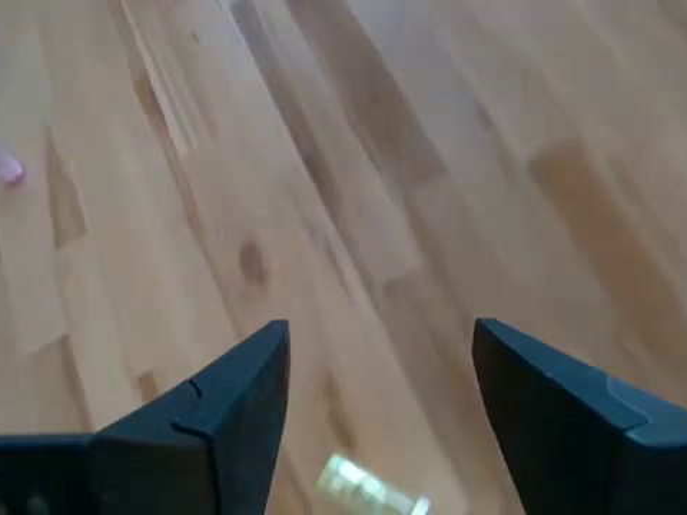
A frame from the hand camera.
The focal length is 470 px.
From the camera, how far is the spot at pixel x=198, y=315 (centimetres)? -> 33.4cm
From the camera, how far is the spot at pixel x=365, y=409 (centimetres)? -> 29.4cm
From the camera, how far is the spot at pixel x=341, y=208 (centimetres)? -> 33.0cm
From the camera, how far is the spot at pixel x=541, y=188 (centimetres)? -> 30.4cm
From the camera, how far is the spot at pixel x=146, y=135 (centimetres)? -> 38.3cm
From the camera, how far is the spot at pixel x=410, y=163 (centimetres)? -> 32.7cm
